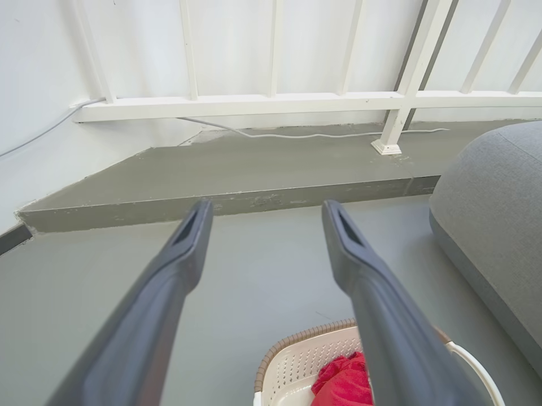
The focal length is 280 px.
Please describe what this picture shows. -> Two dark gripper fingers extend over a grey floor towards a raised ledge with a white railing, with a light-coloured basket holding something red below and a grey upholstered object at the right.
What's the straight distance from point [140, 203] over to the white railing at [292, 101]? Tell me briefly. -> Straight-line distance, point [140, 203] to the white railing at [292, 101]: 44.6 centimeters.
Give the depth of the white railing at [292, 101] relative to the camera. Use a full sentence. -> From where the picture was taken, the white railing at [292, 101] is about 68.8 centimeters away.
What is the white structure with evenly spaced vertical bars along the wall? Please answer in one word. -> Railing
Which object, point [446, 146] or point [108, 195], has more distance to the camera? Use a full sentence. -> In terms of distance to the camera, between point [446, 146] and point [108, 195] the larger belongs to point [446, 146].
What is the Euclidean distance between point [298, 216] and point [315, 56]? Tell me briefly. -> From point [298, 216] to point [315, 56] it is 51.6 centimeters.
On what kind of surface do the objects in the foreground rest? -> A smooth grey floor
